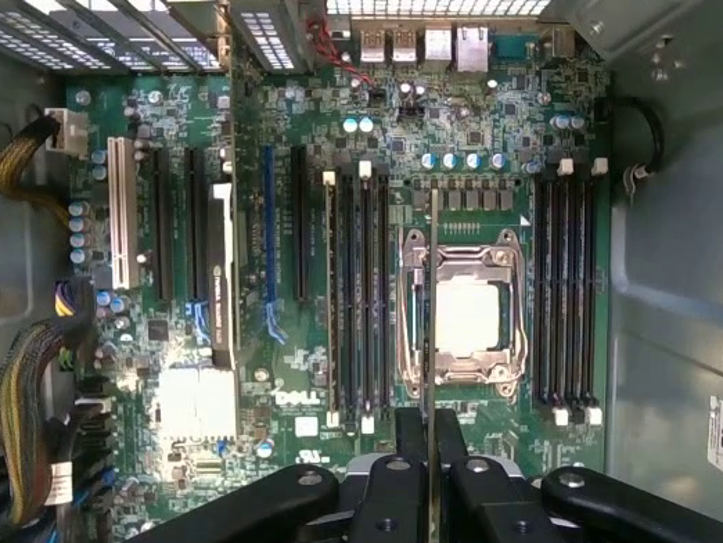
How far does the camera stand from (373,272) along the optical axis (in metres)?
0.325

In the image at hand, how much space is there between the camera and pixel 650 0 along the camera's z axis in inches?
7.97

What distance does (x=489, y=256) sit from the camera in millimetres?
324

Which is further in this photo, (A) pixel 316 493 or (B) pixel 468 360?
(B) pixel 468 360

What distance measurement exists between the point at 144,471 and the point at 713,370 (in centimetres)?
31.6

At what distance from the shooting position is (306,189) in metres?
0.320

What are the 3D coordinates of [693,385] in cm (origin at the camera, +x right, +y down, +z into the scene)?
(15.3, 5.3, 24.4)

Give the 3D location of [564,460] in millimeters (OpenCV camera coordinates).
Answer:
(127, 118, 337)

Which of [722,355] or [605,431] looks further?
[605,431]

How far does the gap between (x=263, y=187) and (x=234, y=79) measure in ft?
0.244

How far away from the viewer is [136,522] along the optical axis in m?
0.343

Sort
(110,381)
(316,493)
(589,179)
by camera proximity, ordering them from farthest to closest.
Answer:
(110,381) → (589,179) → (316,493)

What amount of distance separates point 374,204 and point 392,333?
3.08 inches

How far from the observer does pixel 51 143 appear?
297 millimetres

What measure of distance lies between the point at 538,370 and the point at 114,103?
0.978 ft

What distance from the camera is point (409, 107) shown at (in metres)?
0.313

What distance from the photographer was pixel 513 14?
0.278 meters

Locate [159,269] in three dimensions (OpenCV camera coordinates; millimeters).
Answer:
(-117, -1, 321)

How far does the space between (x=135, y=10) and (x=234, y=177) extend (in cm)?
7.9

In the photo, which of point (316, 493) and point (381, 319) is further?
point (381, 319)

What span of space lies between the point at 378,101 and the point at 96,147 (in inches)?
6.59

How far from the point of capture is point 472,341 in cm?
32.4

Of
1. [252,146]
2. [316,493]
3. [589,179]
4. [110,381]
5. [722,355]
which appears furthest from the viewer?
[110,381]
